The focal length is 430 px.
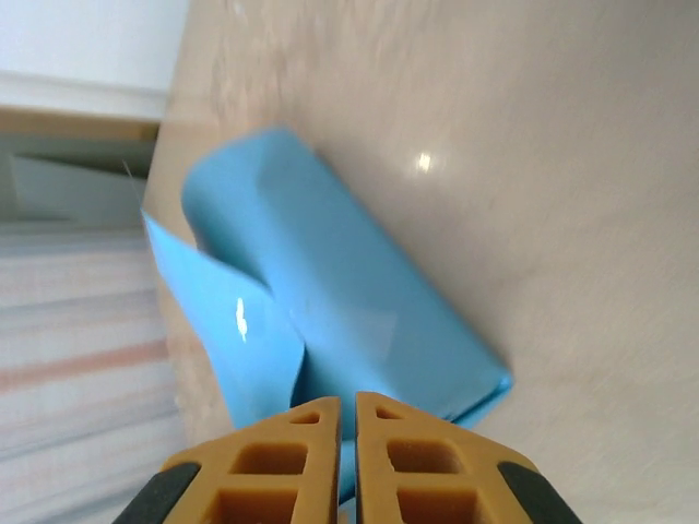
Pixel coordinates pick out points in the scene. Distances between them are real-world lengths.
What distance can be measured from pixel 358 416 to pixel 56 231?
89.8 cm

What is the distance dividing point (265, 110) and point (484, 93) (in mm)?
226

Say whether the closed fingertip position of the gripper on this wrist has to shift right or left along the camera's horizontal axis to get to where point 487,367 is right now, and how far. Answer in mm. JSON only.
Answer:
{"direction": "right", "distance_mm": 60}

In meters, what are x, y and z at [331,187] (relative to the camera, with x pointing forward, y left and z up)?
(0.252, 0.009, 0.042)

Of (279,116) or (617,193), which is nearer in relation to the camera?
(617,193)

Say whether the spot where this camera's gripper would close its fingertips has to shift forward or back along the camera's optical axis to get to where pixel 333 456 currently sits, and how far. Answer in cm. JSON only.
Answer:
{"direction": "back", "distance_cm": 2.8}

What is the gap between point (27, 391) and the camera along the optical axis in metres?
0.679

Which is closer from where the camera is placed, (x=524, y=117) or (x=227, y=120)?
(x=524, y=117)

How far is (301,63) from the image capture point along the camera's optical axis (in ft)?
1.024

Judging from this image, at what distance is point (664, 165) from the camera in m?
0.137

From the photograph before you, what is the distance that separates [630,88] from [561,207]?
0.045m

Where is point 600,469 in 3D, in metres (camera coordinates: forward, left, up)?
(0.163, -0.097, -0.080)

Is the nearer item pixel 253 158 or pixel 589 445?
pixel 589 445

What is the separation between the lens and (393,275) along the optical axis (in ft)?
0.685

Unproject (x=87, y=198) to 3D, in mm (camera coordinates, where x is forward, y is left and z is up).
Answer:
(2861, 1735, 411)

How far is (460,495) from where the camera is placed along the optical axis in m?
0.059

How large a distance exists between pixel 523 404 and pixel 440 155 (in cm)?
12.2

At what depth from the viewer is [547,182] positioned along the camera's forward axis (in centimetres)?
17.0

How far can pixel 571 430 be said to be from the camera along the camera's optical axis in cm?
17.1

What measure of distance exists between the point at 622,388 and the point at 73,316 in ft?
2.758

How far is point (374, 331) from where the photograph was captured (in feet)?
0.600

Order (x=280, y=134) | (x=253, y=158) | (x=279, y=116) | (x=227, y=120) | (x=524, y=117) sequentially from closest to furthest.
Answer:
(x=524, y=117) < (x=253, y=158) < (x=280, y=134) < (x=279, y=116) < (x=227, y=120)

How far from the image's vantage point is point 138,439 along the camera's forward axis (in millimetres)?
725

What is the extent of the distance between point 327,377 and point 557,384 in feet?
0.311

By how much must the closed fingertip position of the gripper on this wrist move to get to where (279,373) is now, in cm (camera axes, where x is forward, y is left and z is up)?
(12.1, 3.5, -2.3)

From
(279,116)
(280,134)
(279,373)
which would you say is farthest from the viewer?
(279,116)

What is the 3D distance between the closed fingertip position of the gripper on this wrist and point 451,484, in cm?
3.7
